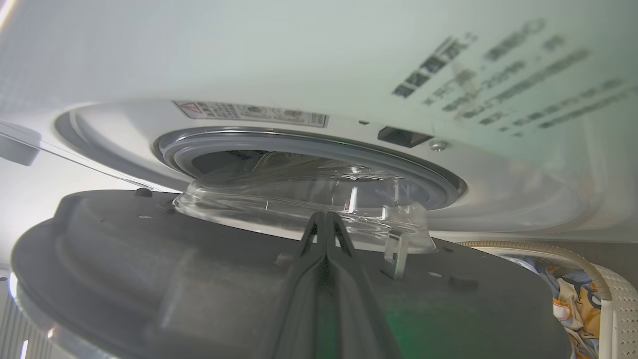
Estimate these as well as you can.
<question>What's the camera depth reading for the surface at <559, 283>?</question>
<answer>Roughly 0.351 meters.</answer>
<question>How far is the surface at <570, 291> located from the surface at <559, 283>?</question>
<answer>Roughly 0.016 meters.</answer>
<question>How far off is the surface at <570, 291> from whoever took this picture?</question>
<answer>Roughly 0.337 meters.</answer>
